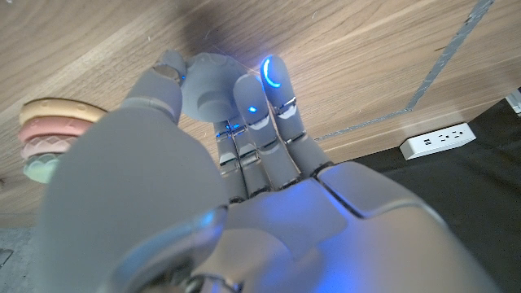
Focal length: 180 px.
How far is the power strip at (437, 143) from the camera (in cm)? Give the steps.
Real size ≈ 5.4 cm
Endpoints: (434, 131), (440, 151)
Size in the image = sqrt((440 - 434)^2 + (151 - 131)^2) = 21 px
Depth = focal length * real size / size in the image = 180 * 5.4 / 21 = 46.3 cm
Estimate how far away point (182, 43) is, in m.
0.168
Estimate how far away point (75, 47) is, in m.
0.156
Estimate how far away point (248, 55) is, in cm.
19.1
